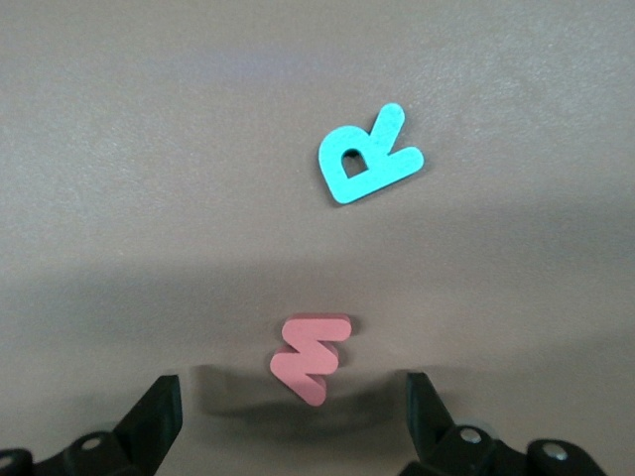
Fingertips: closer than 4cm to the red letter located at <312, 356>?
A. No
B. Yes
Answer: B
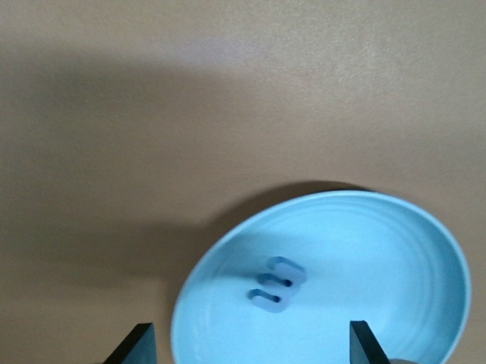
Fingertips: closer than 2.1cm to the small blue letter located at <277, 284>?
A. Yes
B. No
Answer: B
